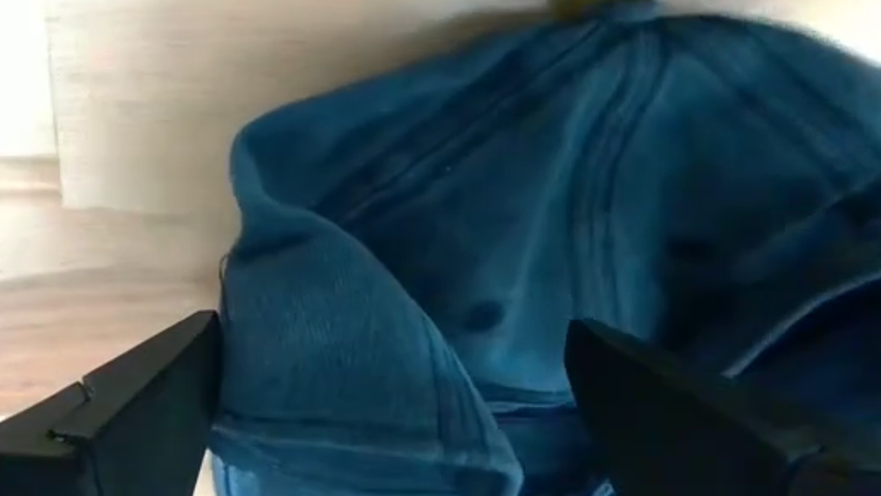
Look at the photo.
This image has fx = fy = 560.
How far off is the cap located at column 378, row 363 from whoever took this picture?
102 mm, roughly.
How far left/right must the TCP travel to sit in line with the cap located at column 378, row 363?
From here, 8 mm to the left.
